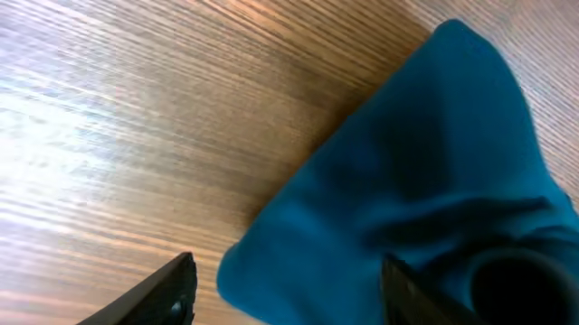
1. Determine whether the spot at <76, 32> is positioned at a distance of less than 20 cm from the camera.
yes
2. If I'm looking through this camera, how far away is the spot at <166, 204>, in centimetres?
17.2 cm
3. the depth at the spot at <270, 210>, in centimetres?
18.2 cm
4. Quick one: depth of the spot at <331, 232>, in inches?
7.6 in
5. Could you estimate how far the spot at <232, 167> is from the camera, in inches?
6.6 in
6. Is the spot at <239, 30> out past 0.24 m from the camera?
no
